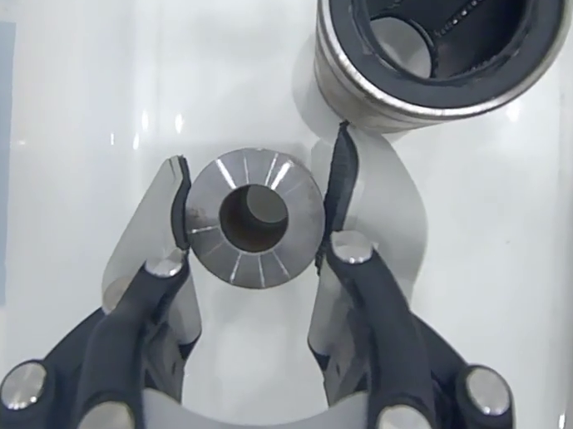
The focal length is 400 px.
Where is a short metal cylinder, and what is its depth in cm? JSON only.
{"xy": [445, 49], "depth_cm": 12.7}
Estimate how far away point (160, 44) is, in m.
0.154
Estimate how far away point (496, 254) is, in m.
0.144
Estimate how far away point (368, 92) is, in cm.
8.2
